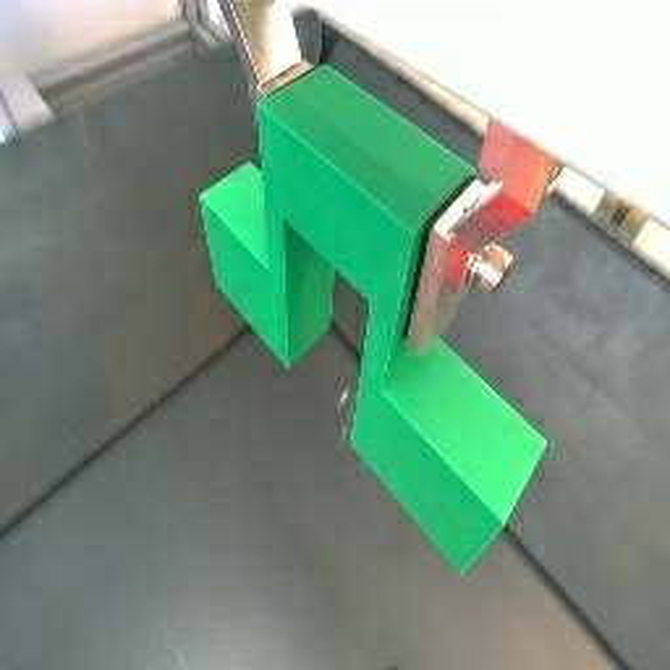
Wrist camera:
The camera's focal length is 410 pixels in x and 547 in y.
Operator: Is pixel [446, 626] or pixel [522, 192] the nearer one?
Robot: Pixel [522, 192] is in front.
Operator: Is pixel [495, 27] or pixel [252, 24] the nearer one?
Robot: Pixel [495, 27] is in front.
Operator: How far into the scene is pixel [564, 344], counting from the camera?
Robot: Approximately 13.7in.
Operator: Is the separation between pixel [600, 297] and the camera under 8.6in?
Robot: no
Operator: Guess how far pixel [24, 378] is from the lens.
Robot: Close to 13.3in.
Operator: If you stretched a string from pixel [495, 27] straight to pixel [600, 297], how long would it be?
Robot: Looks like 13.0in.
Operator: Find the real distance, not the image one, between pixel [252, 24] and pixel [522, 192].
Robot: I'd say 3.8in.
